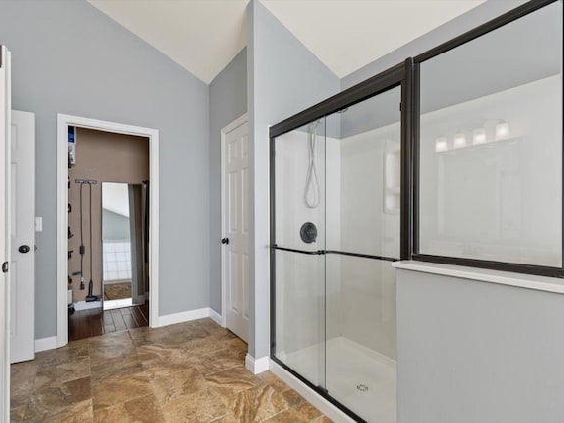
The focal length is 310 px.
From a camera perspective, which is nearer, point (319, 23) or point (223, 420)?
point (223, 420)

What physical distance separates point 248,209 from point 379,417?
68.6 inches

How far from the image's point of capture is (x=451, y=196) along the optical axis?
137 cm

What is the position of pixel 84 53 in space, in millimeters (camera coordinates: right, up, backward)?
(-1844, 1477, -2976)

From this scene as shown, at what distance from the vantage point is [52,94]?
2835mm

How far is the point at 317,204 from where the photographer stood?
2.27 meters

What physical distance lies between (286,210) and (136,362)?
173 cm

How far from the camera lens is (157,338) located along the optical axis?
303 cm

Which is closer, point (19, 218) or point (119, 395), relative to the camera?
point (119, 395)

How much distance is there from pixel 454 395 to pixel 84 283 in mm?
4358

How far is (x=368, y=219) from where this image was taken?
7.11 ft

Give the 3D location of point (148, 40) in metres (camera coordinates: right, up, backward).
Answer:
(-1.37, 1.76, -3.25)

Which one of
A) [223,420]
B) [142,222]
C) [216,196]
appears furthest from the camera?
[142,222]

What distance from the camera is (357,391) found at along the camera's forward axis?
1.90 metres

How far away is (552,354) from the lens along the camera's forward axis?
0.89 meters

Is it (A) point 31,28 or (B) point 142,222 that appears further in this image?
(B) point 142,222

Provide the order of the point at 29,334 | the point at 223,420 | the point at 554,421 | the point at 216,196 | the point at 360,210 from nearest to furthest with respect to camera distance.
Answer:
1. the point at 554,421
2. the point at 223,420
3. the point at 360,210
4. the point at 29,334
5. the point at 216,196

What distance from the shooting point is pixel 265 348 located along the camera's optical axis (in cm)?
243

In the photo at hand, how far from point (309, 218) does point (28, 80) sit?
8.84ft

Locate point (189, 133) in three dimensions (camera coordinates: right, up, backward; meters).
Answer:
(-1.03, 0.88, -3.54)

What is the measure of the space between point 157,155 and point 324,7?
2124 millimetres

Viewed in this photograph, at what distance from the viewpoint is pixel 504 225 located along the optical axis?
123 centimetres

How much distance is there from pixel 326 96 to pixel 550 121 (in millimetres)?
2047
